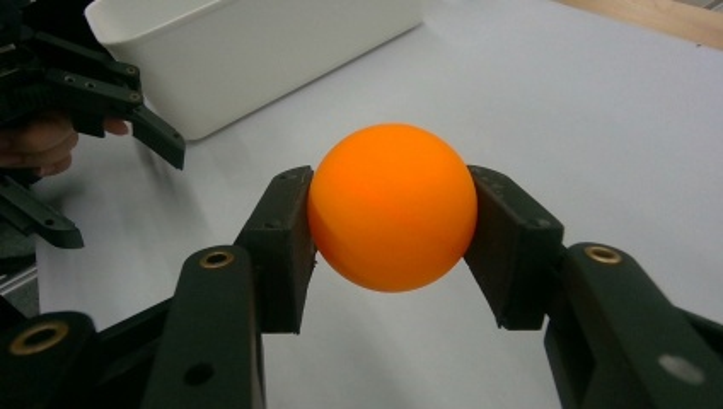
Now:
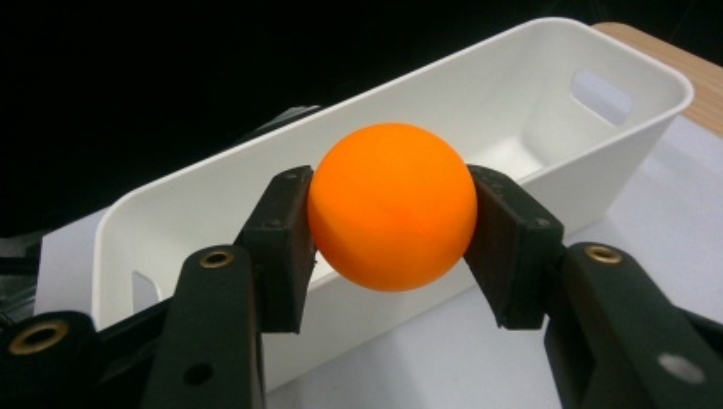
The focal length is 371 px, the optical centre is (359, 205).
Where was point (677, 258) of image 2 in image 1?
[463, 34]
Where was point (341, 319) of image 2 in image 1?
[251, 52]
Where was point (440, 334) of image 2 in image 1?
[324, 90]
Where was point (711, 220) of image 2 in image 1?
[484, 17]
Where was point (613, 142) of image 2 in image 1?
out of view
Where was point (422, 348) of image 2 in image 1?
[312, 98]
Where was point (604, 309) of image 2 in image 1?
on the gripper
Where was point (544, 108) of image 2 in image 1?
out of view
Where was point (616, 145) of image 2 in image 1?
out of view
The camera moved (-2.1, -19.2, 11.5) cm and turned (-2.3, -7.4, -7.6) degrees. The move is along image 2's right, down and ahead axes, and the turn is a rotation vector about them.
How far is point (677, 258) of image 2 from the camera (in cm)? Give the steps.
In image 1: (463, 34)
Lens distortion: small
Corrected for the turn = (463, 34) rotated by (2.3, 7.4, 7.6) degrees = (544, 26)
Shift in y = 26 - 258 = -232 px
Pixels from centre = 26 - 205 = -179 px
Depth = (focal length · move down - pixels from centre · move ahead) / shift = (371 · (-19.2) - (-179) · 11.5) / (-232) = (-7123.2 - (-2058.5)) / (-232) = -5064.7 / (-232) = 21.8 cm
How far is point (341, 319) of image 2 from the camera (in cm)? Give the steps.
In image 1: (251, 52)
Lens distortion: small
Corrected for the turn = (251, 52) rotated by (2.3, 7.4, 7.6) degrees = (322, 29)
Shift in y = 29 - 319 = -290 px
Pixels from centre = 29 - 205 = -176 px
Depth = (focal length · move down - pixels from centre · move ahead) / shift = (371 · (-19.2) - (-176) · 11.5) / (-290) = (-7123.2 - (-2024)) / (-290) = -5099.2 / (-290) = 17.6 cm
